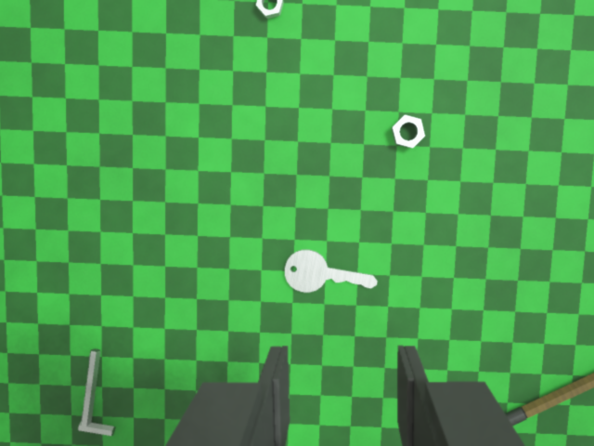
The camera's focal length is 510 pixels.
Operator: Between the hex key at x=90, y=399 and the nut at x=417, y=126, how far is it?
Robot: 25.1 cm
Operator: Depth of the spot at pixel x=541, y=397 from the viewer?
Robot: 30.3 cm
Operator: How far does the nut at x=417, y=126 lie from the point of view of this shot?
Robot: 28.2 cm
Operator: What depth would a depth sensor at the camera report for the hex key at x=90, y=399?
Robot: 31.7 cm
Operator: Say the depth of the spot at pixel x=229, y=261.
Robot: 30.7 cm
